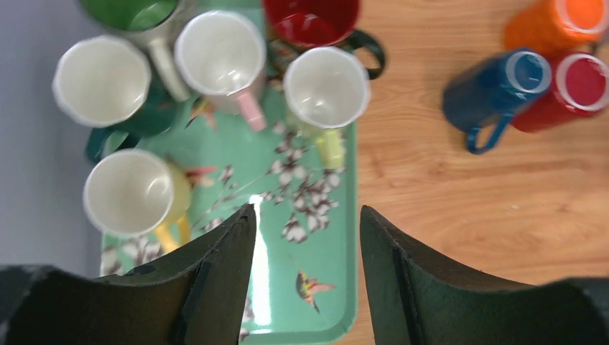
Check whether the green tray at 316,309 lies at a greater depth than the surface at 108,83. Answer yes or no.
Yes.

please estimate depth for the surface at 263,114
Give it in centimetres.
Around 41.0 cm.

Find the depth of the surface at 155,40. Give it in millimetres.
Around 300 mm.

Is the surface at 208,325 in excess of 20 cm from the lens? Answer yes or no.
No.

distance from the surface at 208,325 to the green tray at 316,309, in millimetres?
Around 347 mm.

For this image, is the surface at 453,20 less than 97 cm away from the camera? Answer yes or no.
Yes.

